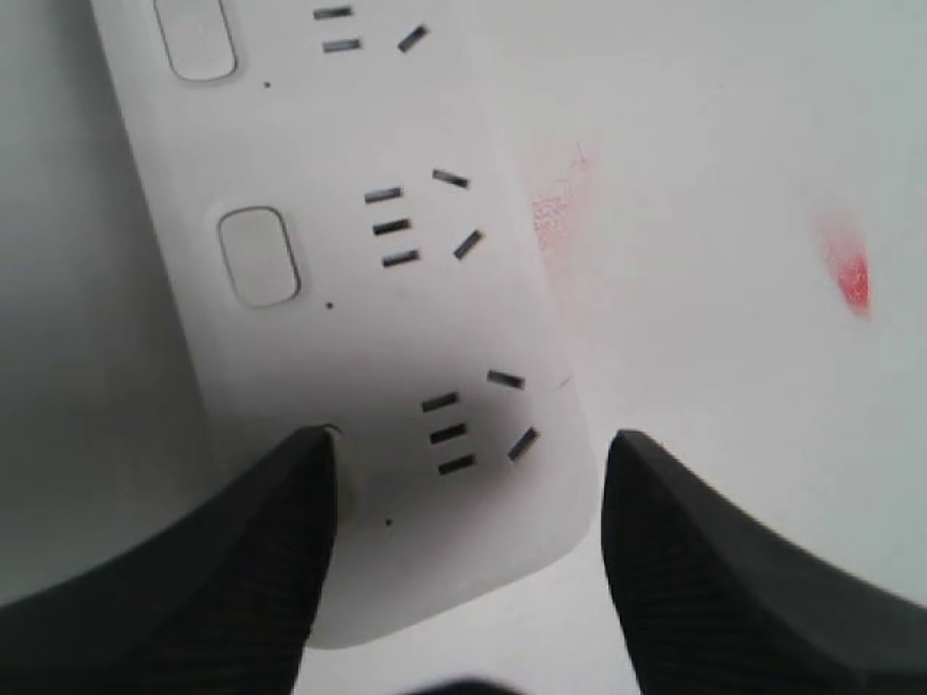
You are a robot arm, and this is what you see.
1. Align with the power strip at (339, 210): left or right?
left
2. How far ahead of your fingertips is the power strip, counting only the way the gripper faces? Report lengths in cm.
about 3.1 centimeters
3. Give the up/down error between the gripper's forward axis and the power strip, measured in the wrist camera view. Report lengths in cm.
up by 4.6 centimeters
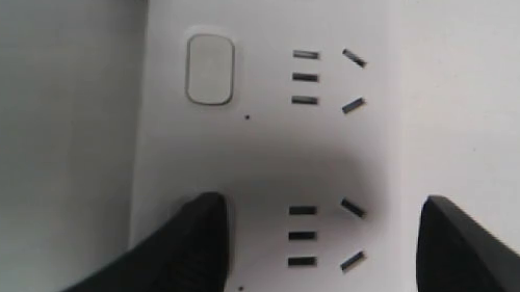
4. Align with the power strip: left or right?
left
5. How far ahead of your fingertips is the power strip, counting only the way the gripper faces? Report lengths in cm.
about 2.6 centimeters
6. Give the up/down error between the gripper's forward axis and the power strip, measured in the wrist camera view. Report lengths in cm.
up by 3.1 centimeters
